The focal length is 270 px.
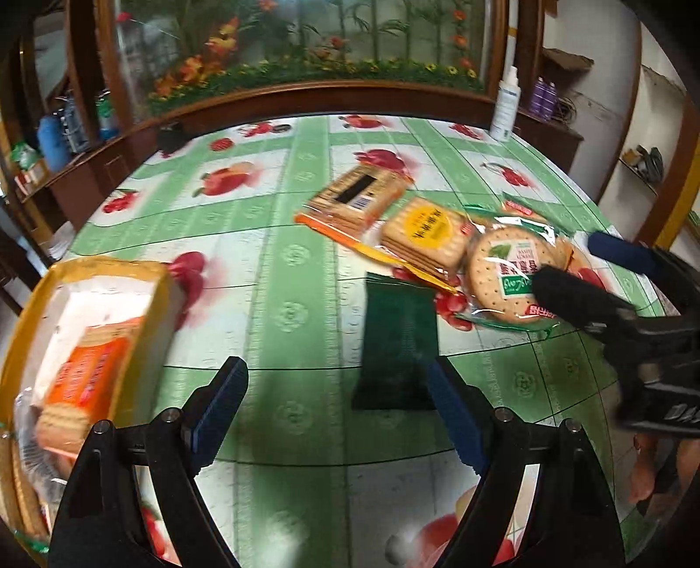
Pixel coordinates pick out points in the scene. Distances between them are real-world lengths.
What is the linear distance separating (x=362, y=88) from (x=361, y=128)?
0.740m

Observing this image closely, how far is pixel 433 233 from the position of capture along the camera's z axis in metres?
0.197

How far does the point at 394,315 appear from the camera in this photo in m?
0.169

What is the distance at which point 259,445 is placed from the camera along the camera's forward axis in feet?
0.408

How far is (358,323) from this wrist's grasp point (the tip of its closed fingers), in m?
0.045

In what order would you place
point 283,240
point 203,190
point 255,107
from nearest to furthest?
point 283,240 < point 203,190 < point 255,107

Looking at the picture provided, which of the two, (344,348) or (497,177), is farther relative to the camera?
(497,177)

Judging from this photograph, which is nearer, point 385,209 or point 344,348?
point 344,348

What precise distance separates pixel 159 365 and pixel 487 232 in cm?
24.9

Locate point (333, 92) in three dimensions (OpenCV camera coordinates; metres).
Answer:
(-0.013, -0.799, 0.901)

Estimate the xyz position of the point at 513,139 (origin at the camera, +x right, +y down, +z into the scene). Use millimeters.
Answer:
(382, -318, 423)

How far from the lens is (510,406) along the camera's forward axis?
0.422 ft

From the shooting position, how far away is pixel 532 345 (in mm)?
154

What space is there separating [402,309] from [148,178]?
0.448 m

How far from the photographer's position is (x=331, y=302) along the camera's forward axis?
0.602 feet

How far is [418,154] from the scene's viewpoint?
0.336 metres

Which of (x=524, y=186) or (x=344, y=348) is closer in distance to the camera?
(x=344, y=348)

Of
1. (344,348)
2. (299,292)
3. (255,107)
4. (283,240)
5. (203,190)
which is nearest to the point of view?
(344,348)

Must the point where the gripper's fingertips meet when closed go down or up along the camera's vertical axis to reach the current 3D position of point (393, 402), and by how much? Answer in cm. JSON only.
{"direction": "down", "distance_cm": 2.9}

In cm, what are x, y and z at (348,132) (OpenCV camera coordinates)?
(1.9, -25.4, 39.2)

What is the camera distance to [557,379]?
0.135m

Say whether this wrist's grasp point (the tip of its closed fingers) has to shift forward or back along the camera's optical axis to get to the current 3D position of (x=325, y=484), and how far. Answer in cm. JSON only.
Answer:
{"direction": "back", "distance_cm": 2.0}

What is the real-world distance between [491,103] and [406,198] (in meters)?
1.210

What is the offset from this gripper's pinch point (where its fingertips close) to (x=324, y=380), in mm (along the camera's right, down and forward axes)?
(-7, 19, 18)

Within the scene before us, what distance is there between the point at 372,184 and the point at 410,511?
0.258 metres

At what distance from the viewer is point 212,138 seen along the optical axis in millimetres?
424

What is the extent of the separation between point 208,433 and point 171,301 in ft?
0.409
